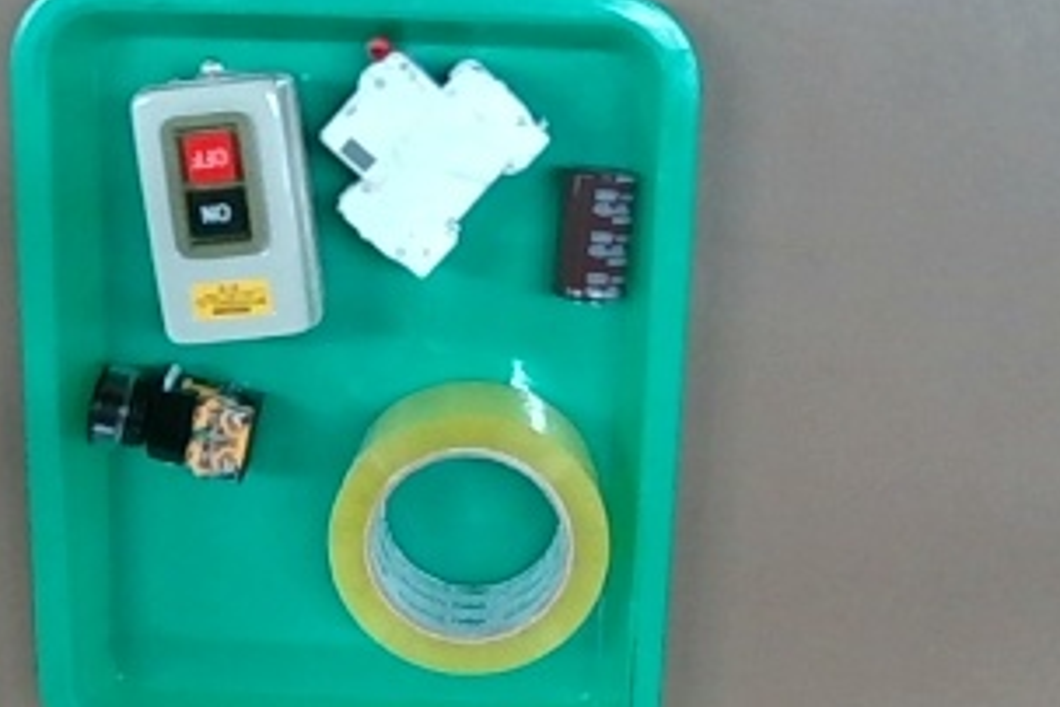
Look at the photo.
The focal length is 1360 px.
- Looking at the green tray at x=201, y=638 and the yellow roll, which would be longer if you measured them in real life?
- the green tray
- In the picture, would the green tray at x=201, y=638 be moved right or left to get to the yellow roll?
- right
